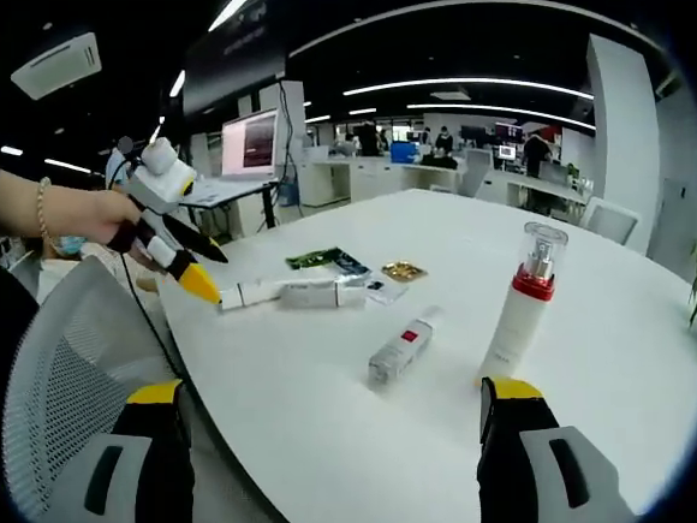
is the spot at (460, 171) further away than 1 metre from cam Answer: Yes
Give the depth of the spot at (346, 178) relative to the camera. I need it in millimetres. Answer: 3876 millimetres
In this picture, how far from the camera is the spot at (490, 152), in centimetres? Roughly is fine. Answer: 284 centimetres
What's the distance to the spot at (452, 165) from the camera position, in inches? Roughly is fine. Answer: 92 inches
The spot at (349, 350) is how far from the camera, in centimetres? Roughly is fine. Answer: 29 centimetres
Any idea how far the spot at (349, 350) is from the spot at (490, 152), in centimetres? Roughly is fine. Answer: 358 centimetres
